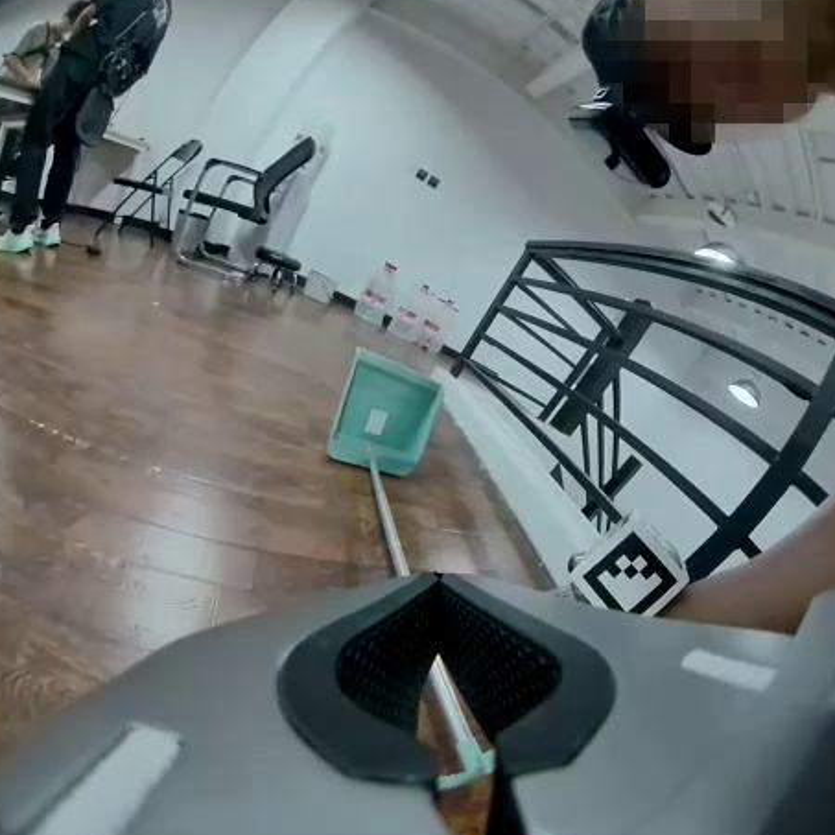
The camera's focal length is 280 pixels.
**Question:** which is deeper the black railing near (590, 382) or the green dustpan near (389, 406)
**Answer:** Looks like the black railing.

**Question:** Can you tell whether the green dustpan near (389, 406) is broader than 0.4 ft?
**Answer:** yes

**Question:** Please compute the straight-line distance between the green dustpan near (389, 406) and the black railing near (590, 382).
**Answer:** 5.5 ft

